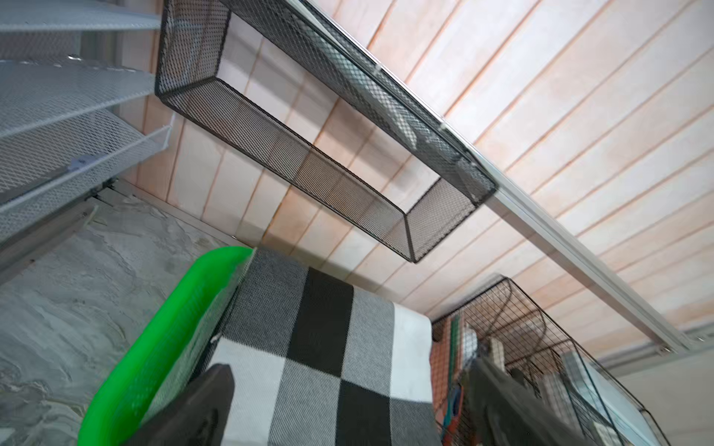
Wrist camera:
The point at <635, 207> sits 42.0 cm from the camera.
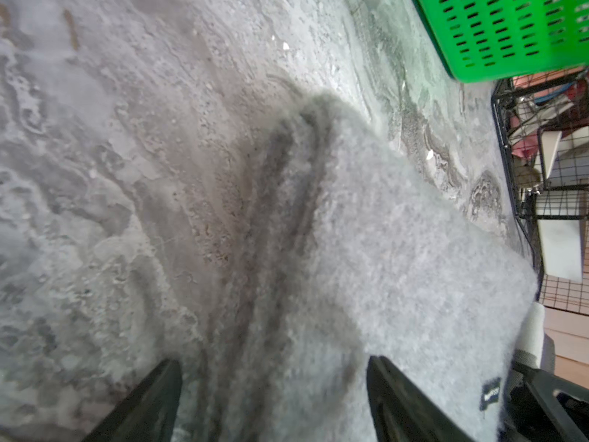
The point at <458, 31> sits 19.2 cm from the camera.
